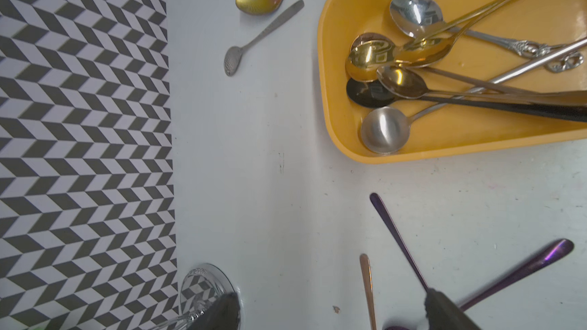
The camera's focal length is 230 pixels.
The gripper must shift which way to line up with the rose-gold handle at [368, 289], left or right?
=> right
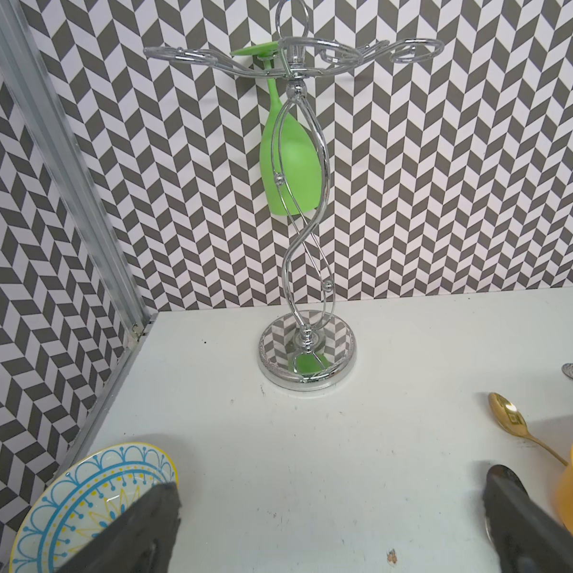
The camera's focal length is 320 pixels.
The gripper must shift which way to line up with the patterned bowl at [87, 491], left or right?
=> left
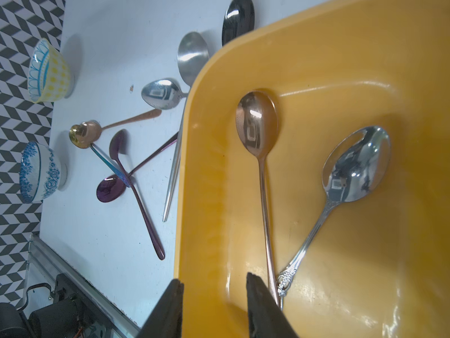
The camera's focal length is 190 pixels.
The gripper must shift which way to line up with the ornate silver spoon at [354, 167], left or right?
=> right
